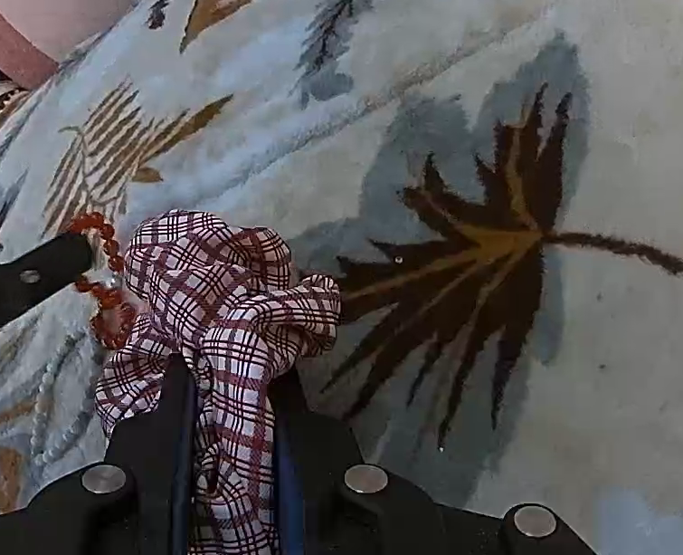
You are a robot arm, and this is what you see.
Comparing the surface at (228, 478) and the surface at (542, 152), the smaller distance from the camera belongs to the surface at (228, 478).
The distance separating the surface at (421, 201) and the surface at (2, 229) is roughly 32.3 centimetres.
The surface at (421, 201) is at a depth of 17.4 centimetres.
